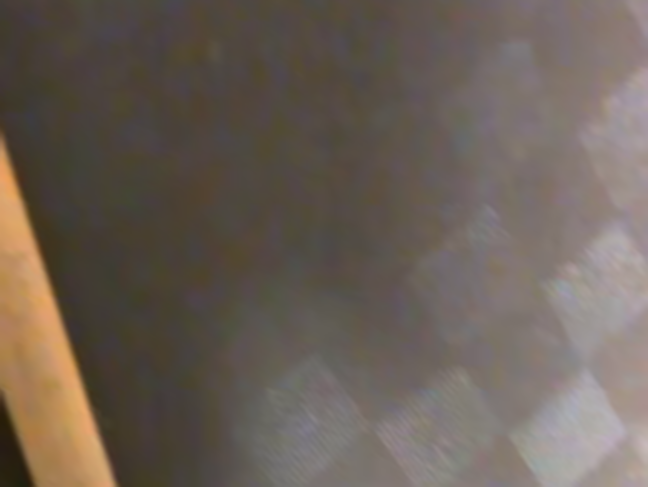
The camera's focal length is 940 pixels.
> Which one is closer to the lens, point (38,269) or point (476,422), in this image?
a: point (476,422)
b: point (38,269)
b: point (38,269)
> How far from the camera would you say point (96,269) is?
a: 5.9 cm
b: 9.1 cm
b: 9.1 cm
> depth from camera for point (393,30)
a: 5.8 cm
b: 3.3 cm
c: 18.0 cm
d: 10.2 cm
d: 10.2 cm
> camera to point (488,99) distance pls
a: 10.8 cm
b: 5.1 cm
a: 10.8 cm
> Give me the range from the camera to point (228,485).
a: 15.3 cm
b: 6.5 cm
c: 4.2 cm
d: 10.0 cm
d: 10.0 cm
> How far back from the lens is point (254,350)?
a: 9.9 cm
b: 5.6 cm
a: 9.9 cm
